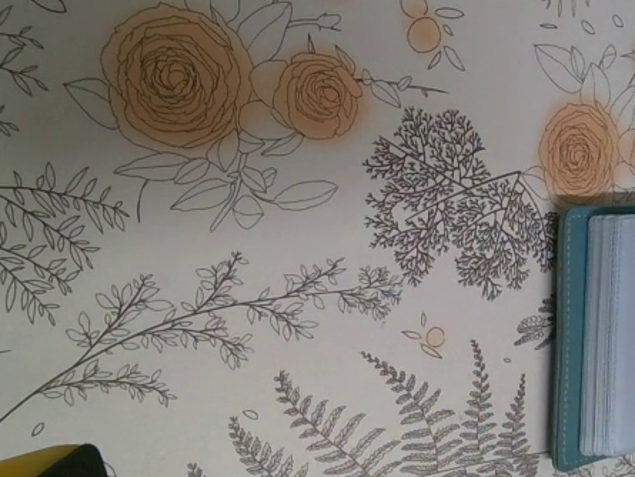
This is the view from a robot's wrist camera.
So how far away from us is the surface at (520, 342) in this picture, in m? 0.204 m.
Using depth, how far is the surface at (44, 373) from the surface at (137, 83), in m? 0.083 m.
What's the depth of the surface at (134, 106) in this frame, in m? 0.158 m.
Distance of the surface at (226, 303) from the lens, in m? 0.168 m.
